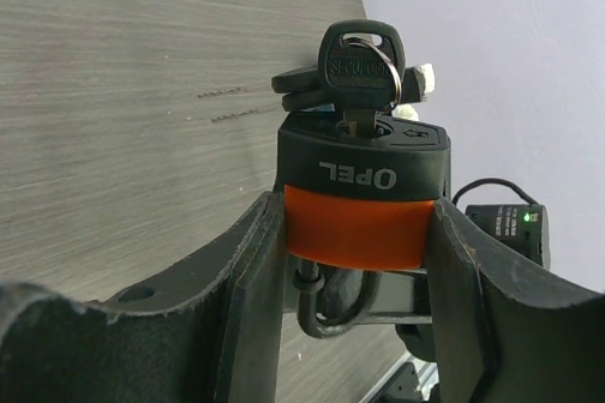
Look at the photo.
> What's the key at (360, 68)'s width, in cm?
~2.1cm
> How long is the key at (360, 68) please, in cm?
~3.0cm
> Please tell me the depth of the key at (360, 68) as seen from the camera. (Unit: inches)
~4.7in
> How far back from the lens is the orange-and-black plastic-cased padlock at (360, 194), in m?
~0.123m
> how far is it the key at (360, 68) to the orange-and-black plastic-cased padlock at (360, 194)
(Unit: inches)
~1.3in
